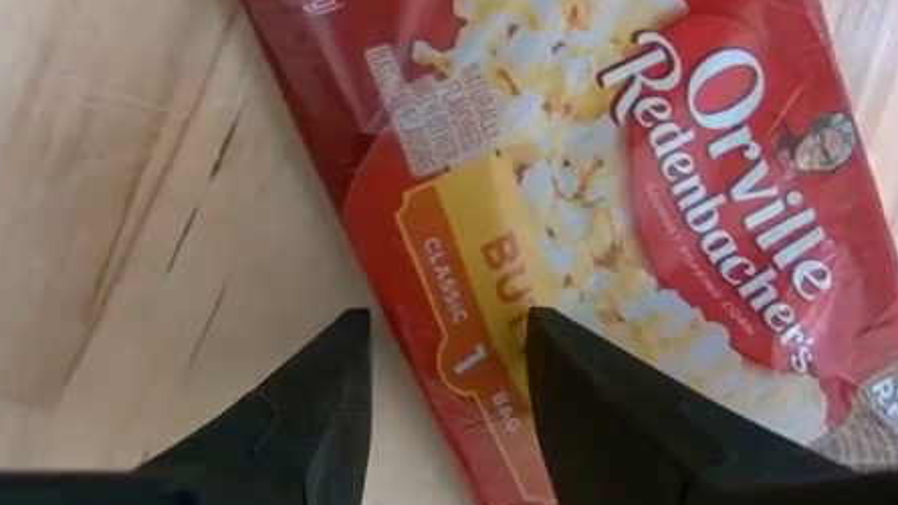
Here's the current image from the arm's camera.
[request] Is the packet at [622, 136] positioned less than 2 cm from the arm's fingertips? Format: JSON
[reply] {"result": false}
